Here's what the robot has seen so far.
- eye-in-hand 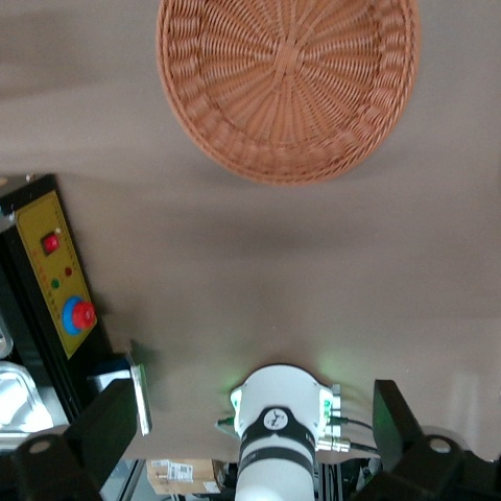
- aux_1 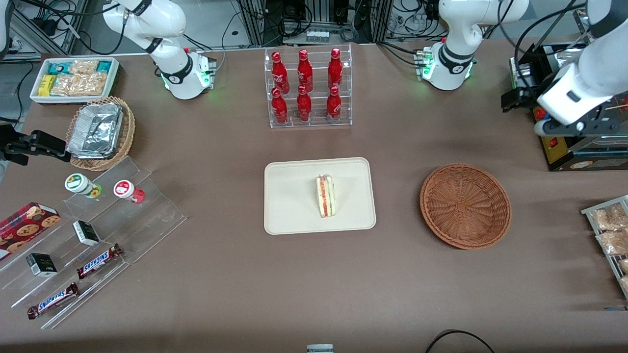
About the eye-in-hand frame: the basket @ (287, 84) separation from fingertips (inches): 17.0
